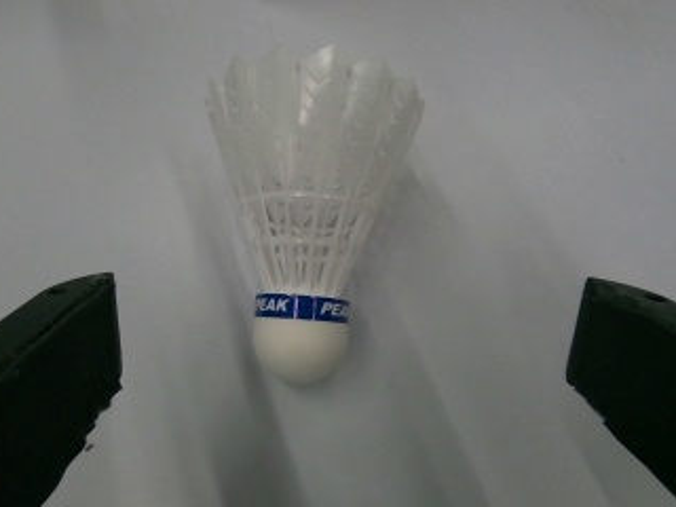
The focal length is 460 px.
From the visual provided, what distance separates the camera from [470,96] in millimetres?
183

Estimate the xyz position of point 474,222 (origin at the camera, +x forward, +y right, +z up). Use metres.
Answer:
(0.159, 0.045, 0.010)

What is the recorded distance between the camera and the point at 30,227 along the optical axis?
0.481ft

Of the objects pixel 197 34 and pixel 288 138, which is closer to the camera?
pixel 288 138

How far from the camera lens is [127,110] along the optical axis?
16.9 centimetres

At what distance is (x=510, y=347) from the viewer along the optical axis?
0.142 meters

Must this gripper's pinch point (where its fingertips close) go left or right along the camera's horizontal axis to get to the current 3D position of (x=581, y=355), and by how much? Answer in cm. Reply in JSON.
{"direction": "right", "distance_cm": 4.6}

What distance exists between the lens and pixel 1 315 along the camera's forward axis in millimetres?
133

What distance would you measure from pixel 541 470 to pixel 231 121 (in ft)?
0.404

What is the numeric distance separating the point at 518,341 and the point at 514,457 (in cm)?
3.3

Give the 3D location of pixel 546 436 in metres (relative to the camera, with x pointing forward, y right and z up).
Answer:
(0.132, 0.057, -0.050)

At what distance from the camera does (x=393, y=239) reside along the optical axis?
15.4 cm

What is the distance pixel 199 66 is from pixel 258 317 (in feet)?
0.388

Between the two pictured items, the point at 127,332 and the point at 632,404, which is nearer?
the point at 632,404

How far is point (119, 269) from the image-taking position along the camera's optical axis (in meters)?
0.143

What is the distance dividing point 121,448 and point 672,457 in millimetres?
122

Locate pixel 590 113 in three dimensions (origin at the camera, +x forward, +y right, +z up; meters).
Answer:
(0.183, 0.095, 0.054)

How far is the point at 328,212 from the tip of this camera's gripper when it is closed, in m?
0.017

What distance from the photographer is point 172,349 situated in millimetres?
133

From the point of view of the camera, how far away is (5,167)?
155 mm

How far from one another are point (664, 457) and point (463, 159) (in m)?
0.115

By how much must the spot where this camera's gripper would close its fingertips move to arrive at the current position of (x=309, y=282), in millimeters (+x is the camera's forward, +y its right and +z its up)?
(1, -6, -1)

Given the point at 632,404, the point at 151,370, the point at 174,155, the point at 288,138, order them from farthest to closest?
the point at 174,155
the point at 151,370
the point at 288,138
the point at 632,404

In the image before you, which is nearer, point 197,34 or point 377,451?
point 377,451

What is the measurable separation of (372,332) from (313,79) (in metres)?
0.074

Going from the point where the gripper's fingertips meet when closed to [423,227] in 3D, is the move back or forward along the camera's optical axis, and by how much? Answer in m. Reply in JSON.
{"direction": "forward", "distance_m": 0.044}

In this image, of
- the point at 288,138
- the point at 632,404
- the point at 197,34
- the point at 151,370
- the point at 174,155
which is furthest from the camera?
the point at 197,34
